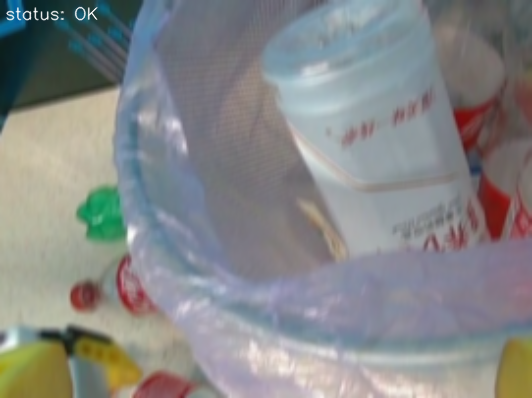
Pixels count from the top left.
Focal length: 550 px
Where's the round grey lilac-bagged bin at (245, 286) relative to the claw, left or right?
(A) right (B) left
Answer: B
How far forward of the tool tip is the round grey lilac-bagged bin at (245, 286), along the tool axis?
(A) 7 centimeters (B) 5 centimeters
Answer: A
